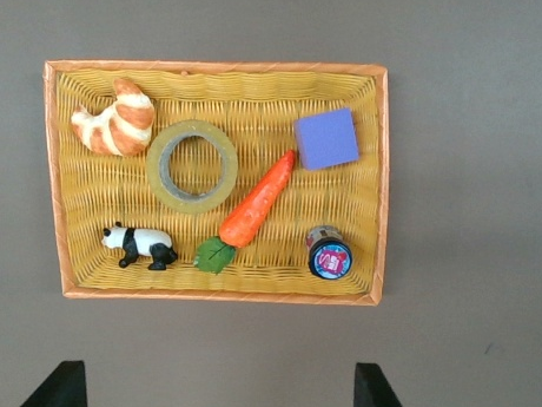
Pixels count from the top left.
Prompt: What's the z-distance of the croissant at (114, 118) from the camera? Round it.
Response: Approx. 54 centimeters

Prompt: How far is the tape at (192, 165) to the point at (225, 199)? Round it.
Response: Approx. 6 centimeters

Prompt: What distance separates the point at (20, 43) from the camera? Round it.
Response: Approx. 57 centimeters

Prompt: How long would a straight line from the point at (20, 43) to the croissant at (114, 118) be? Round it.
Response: Approx. 17 centimeters

